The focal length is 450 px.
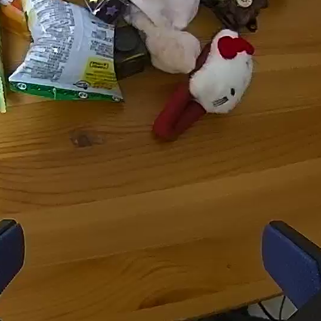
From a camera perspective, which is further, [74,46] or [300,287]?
[74,46]

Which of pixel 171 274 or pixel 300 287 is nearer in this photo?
pixel 300 287

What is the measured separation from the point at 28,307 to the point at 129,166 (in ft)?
0.483

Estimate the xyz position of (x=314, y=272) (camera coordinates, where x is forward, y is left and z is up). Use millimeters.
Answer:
(102, -38, -28)

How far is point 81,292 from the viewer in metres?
0.347

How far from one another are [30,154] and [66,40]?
0.102m

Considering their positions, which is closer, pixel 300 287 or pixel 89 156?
pixel 300 287

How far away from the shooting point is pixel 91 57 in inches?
13.74

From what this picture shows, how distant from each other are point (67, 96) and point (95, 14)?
7.2 centimetres

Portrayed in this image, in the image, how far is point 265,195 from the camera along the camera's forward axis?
0.397m

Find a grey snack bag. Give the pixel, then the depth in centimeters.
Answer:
(64, 50), 33.7 centimeters

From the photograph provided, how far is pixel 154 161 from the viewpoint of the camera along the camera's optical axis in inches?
15.26

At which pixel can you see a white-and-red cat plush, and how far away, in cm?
[215, 83], 37.9 cm

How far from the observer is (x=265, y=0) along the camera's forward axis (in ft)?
1.394

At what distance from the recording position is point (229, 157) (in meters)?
0.401

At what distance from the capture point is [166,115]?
0.386 m

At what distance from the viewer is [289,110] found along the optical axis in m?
0.425

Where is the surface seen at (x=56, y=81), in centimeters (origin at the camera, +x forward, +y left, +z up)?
(34.1, 8.2, 6.2)

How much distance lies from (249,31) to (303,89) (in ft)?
0.269
